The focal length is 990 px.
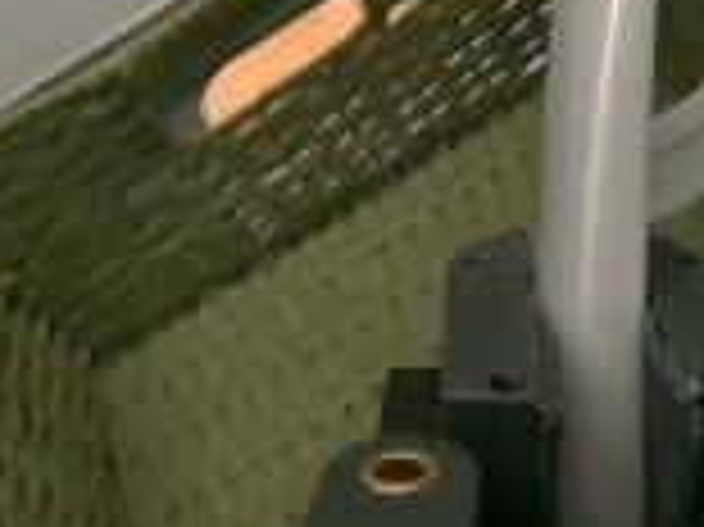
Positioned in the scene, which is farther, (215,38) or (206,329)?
(206,329)

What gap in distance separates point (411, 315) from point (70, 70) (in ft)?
4.009

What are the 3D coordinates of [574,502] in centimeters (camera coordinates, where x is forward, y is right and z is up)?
(8.7, 2.0, -2.2)

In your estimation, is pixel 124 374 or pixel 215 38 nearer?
pixel 215 38

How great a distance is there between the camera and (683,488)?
3.09 inches

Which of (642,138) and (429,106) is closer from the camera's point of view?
(642,138)

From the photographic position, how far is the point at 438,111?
1.238 ft

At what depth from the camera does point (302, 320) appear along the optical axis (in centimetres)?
37.1

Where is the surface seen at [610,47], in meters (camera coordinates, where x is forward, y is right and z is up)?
(0.091, 0.025, 0.020)

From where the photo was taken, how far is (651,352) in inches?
3.38

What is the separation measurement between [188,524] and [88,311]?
90 mm

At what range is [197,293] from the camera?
0.391 m

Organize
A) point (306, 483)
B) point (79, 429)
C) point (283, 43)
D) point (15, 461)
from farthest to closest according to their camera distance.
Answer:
point (283, 43) > point (79, 429) > point (306, 483) > point (15, 461)

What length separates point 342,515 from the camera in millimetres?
70

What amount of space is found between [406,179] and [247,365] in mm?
93

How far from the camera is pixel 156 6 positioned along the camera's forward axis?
145.7 cm

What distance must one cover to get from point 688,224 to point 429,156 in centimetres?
10.8

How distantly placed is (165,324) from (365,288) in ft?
0.270

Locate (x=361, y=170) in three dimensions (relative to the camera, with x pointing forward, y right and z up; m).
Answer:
(0.381, 0.005, 0.036)

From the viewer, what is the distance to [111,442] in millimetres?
378

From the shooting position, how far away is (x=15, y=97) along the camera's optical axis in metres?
1.455

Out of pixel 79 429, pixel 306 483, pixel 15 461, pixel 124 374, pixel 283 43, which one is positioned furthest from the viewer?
pixel 283 43

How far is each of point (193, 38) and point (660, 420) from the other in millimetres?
269
